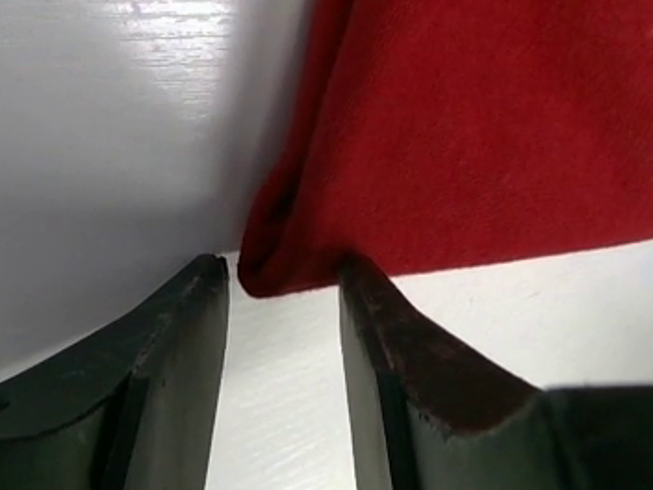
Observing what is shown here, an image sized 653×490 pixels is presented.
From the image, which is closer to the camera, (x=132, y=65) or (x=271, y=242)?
(x=132, y=65)

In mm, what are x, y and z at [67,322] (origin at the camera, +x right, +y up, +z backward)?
(-49, -14, -136)

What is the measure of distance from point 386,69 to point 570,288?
0.515 ft

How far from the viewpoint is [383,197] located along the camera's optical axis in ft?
0.49

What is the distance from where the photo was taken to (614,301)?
0.963 feet

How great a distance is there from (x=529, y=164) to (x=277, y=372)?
80 mm

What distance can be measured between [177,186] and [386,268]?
5.5 cm

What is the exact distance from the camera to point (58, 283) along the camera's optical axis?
0.425ft

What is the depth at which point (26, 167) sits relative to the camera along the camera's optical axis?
0.11m

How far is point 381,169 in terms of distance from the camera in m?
0.15

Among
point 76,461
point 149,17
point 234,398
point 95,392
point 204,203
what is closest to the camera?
point 76,461

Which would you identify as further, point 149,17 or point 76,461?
point 149,17

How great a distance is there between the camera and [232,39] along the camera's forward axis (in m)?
0.12

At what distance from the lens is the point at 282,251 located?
0.481ft

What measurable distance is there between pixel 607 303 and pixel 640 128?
12.5 centimetres

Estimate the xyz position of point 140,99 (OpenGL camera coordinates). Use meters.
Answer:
(-0.031, 0.024, -0.118)

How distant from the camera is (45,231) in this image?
0.12 m

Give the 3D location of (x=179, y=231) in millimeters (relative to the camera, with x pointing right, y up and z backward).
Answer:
(-28, 3, -140)

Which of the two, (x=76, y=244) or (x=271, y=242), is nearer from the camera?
(x=76, y=244)

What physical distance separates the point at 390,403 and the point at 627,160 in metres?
0.14

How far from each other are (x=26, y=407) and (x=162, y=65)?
0.208 ft

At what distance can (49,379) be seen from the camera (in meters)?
0.08

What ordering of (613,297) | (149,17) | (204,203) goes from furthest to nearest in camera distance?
(613,297) → (204,203) → (149,17)
